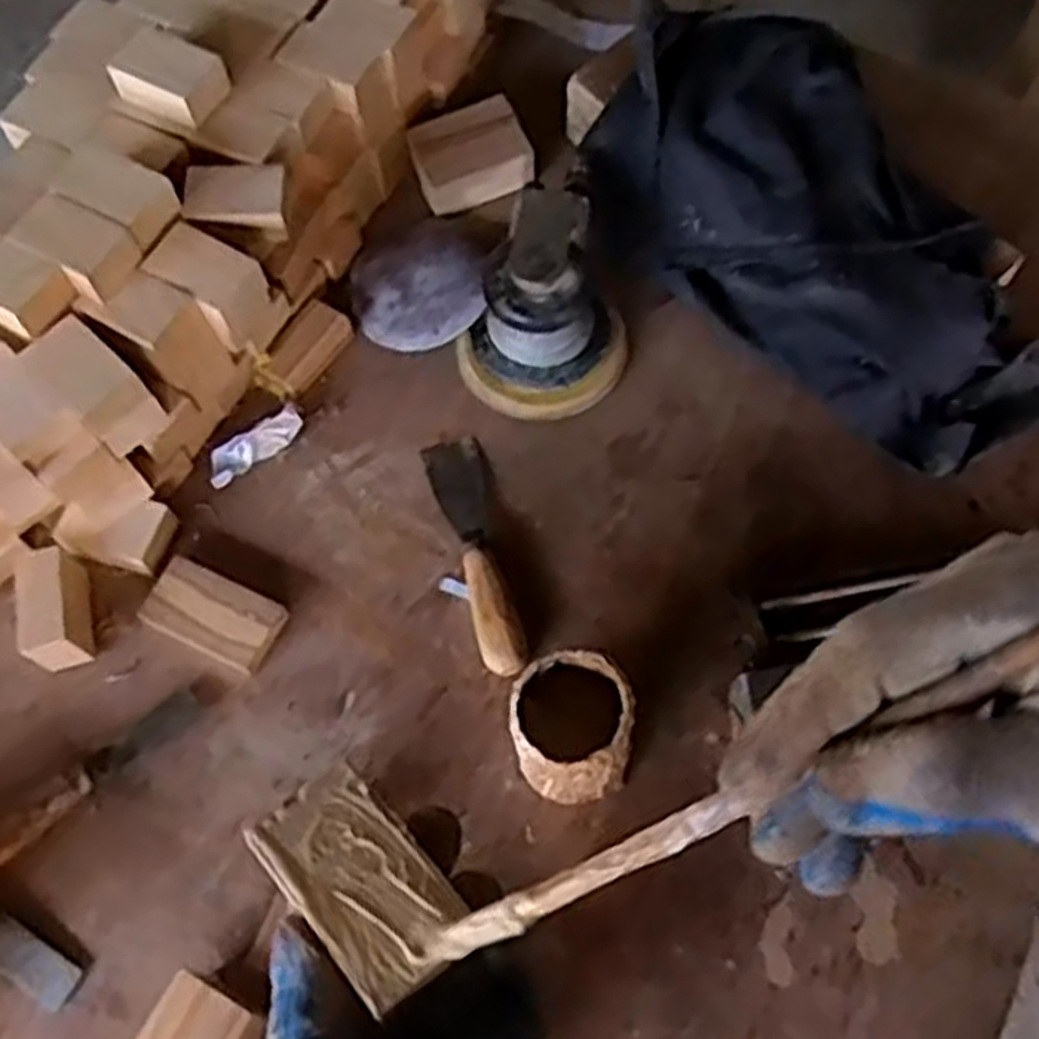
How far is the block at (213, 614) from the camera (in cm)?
68.7
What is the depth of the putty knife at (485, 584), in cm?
69.7
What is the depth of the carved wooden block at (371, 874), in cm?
38.1
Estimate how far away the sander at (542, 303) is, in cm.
73.3
